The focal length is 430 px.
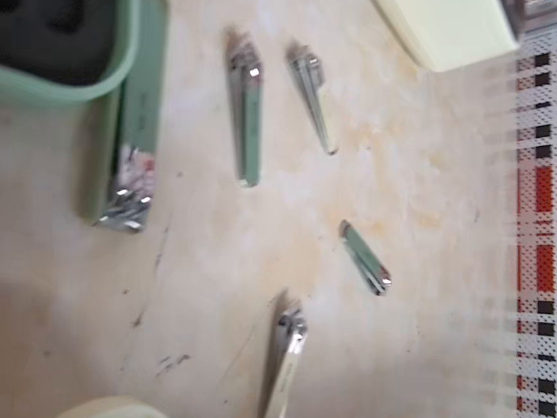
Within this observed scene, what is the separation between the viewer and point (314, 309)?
0.228m

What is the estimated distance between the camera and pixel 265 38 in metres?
0.209

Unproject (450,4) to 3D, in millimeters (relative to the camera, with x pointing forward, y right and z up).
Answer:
(286, 108, 119)

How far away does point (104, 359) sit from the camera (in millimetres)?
133

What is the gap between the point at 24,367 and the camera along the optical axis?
0.115 meters

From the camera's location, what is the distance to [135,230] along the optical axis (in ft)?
0.461

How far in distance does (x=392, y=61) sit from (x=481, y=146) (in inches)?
9.29

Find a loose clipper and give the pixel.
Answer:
(281, 370)

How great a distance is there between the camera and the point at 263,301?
0.641 feet

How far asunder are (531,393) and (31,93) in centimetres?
76.9

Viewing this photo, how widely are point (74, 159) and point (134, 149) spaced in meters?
0.018

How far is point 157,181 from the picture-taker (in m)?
0.154

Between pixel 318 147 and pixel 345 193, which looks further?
pixel 345 193

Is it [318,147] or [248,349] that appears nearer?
[248,349]

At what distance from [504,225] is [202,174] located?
0.524 m

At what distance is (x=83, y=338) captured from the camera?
128mm

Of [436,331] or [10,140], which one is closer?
[10,140]

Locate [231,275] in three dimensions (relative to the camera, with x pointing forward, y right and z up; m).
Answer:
(0.181, -0.020, -0.027)
